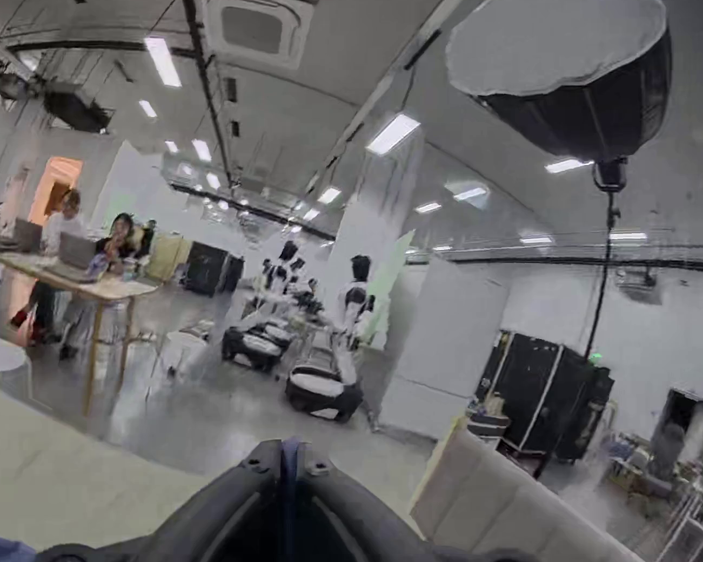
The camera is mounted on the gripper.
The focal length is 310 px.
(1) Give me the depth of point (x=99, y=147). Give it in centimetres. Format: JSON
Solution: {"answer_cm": 474}
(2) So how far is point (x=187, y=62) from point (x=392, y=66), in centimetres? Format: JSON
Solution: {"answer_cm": 435}
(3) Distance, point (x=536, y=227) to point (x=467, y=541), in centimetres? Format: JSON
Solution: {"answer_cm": 867}
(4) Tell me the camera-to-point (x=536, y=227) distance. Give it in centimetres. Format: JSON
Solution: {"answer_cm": 751}
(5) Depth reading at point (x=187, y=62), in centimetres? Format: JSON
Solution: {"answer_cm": 474}
